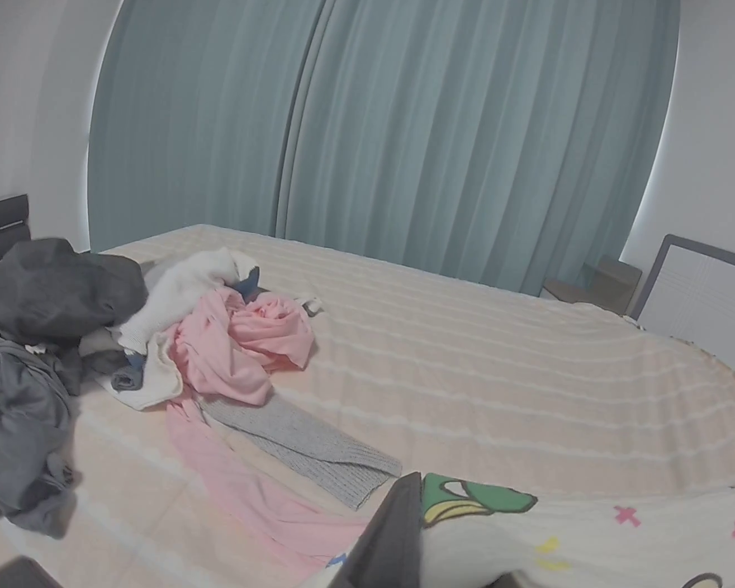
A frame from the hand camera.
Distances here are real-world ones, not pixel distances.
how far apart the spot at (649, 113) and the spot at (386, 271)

The direct distance between the spot at (649, 113) and the spot at (386, 271) works out to 61.2 inches.

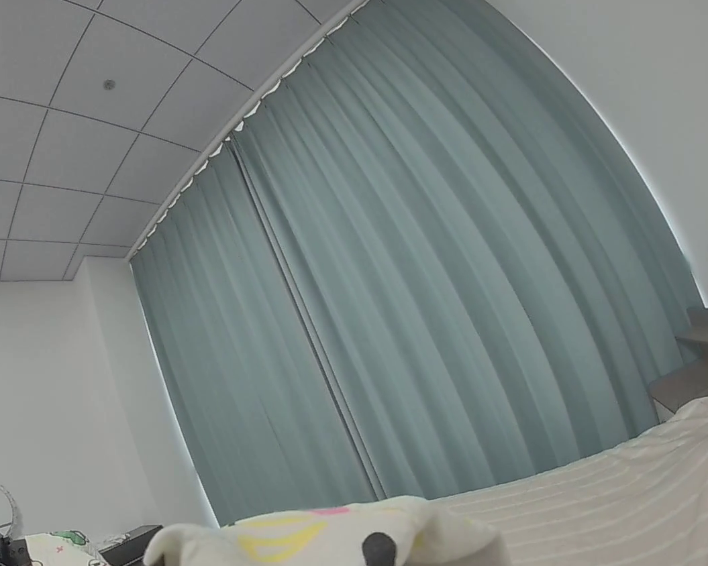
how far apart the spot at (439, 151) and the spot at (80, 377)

The direct distance between the spot at (439, 151) and the spot at (80, 377) works out to 122.0 inches.

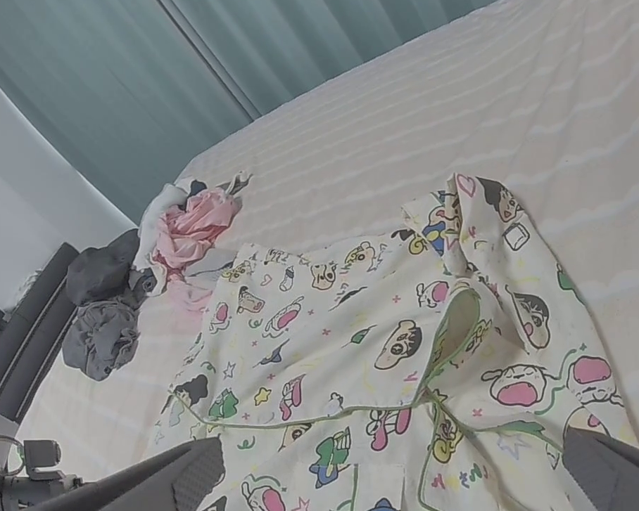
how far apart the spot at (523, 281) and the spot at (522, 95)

The direct distance between the spot at (523, 281) and the spot at (522, 95) works out to 13.1 inches.

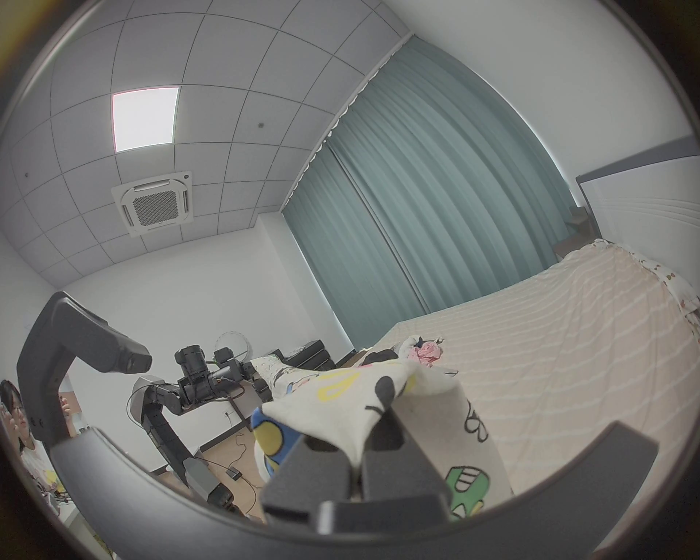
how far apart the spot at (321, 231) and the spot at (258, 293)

The direct distance between the spot at (321, 231) and the spot at (258, 293) works out to 56.6 inches.

